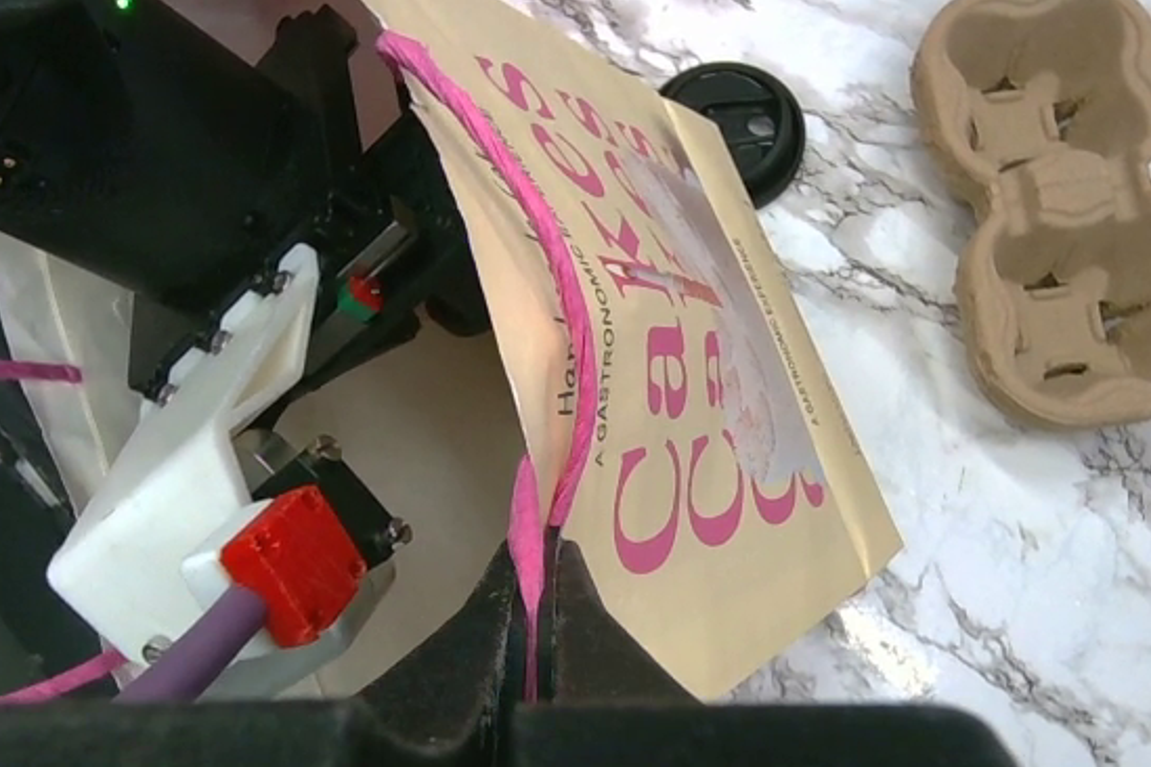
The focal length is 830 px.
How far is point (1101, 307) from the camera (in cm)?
39.9
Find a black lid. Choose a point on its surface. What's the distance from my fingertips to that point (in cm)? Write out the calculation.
Where the fingertips would meet: pixel (544, 557), depth ≈ 14.9 cm
Black lid: pixel (755, 110), depth ≈ 44.0 cm
Forward = object depth - fingertip depth = 44.0 - 14.9 = 29.1 cm
Right of the fingertips ≈ 10.2 cm
Down from the fingertips ≈ -20.2 cm
Total distance = √(forward² + right² + down²) = √(29.1² + 10.2² + (-20.2)²) = 36.9 cm
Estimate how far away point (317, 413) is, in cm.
43.9
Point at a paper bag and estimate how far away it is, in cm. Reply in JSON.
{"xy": [728, 516], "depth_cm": 19.8}
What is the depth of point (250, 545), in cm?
12.5
